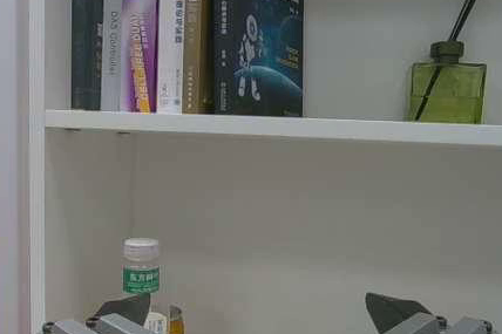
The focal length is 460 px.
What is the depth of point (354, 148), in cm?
66.0
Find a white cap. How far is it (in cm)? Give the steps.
Location: (137, 249)
Edges: (123, 249), (158, 249)
Span in the image = 158 − 123 = 35 px
True span ≈ 3.8 cm
Distance = focal length × true span ÷ span in the image = 460 × 3.8 ÷ 35 = 49.9 cm
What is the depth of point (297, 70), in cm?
63.1
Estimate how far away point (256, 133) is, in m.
0.44
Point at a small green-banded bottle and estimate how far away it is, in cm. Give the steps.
Location: (446, 84)
Edges: (412, 79), (483, 85)
Span in the image = √((483 − 412)² + (85 − 79)²) = 71 px
True span ≈ 8.7 cm
Distance = focal length × true span ÷ span in the image = 460 × 8.7 ÷ 71 = 56.4 cm
